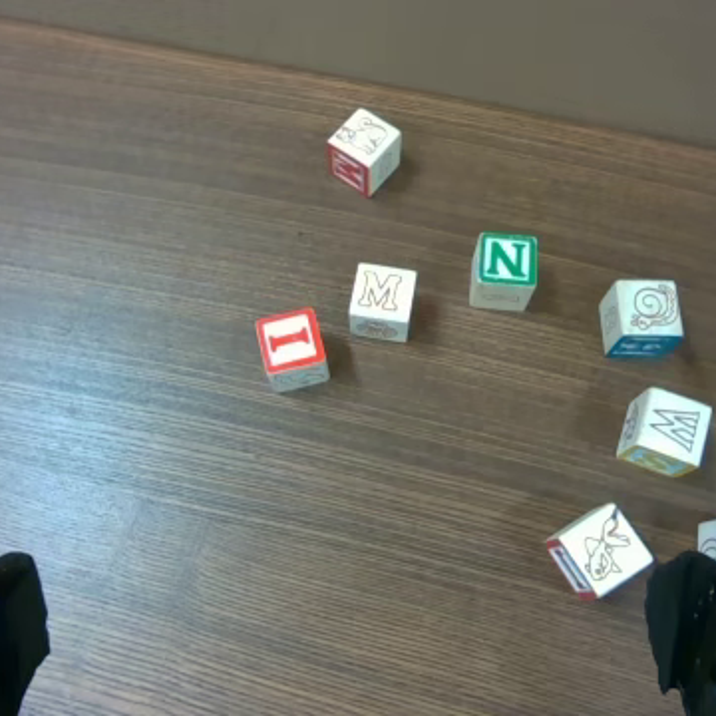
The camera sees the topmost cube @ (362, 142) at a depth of 36 centimeters.
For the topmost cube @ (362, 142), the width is 4 centimeters.
